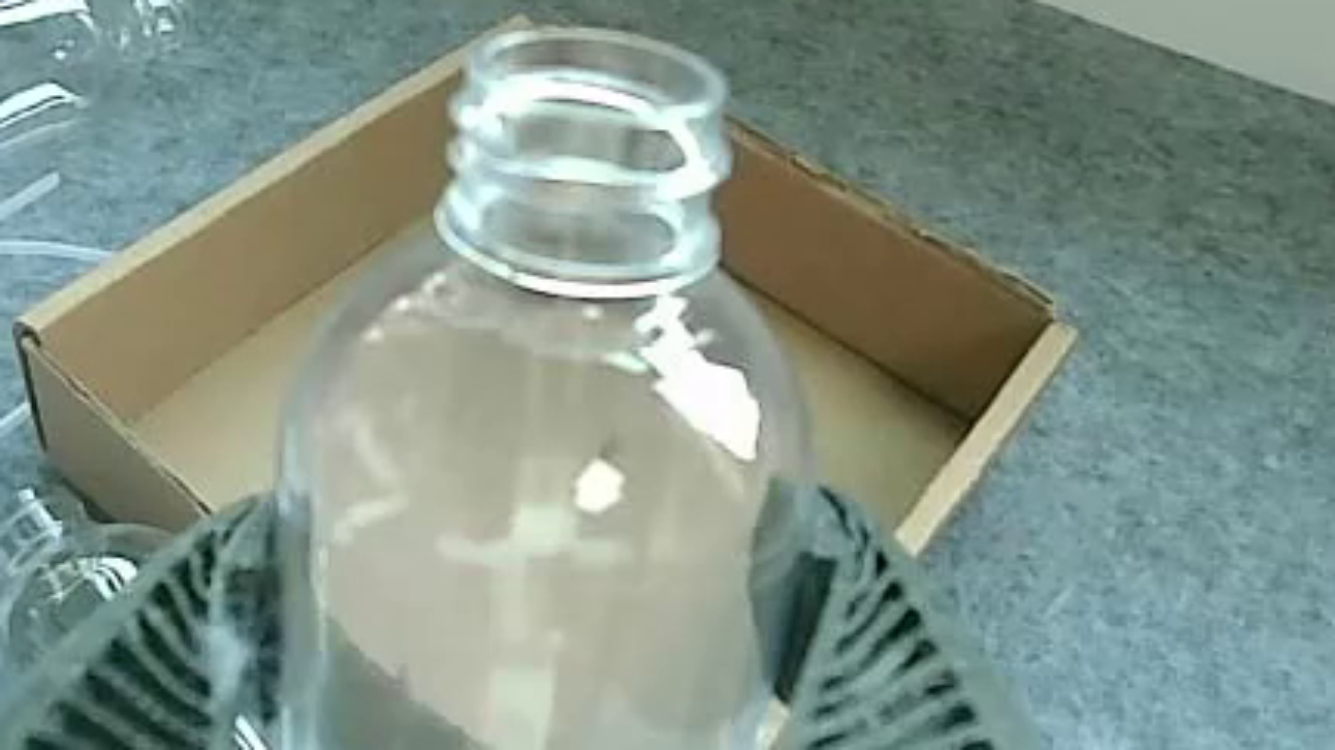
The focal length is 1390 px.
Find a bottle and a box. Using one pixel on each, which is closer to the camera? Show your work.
Bottle: pixel (543, 441), depth ≈ 10.6 cm
Box: pixel (165, 354), depth ≈ 29.2 cm
Comparison: 10.6 < 29.2
Answer: bottle
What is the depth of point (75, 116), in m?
0.364
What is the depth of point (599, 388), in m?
0.106
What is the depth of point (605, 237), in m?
0.107
